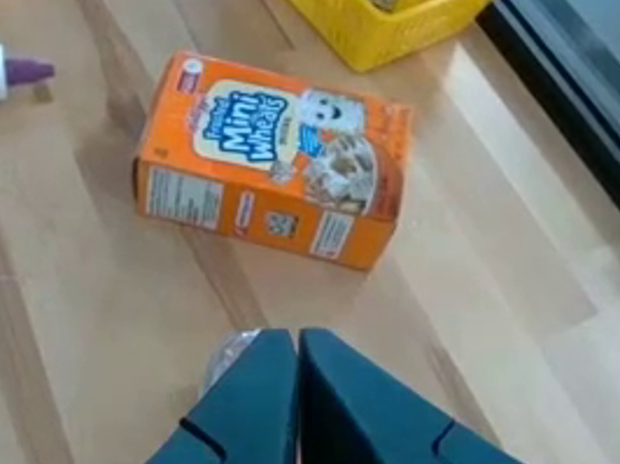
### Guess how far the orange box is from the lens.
In camera coordinates, the orange box has a depth of 34.4 cm.

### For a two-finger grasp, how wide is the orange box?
The width across the orange box works out to 8.1 cm.

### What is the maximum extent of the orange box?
Physically, the orange box is about 11.9 cm in length.

